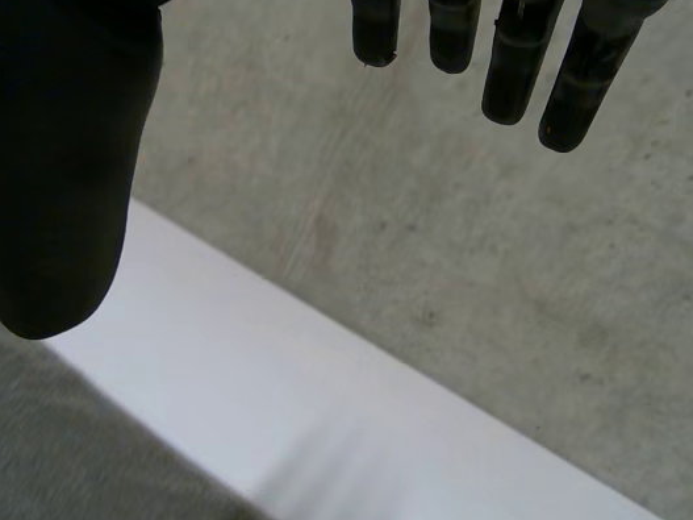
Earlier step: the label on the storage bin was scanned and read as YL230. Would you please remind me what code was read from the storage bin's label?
The code on the storage bin's label was YL230.
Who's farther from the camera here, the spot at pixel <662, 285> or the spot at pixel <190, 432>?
Of the spot at pixel <662, 285> and the spot at pixel <190, 432>, the one with the larger depth is the spot at pixel <662, 285>.
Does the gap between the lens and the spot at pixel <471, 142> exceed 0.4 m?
yes
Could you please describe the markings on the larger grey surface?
It is mottled, with small dark specks and some faint pale scratches.
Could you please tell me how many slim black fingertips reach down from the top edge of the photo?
There are four slim black fingertips at the top edge.
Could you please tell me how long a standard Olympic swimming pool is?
A standard Olympic swimming pool is 50 metres long.
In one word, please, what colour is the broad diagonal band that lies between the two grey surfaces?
White
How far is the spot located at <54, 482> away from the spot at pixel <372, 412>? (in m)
Measured in 3D, the distance from the spot located at <54, 482> to the spot at pixel <372, 412> is 0.313 m.
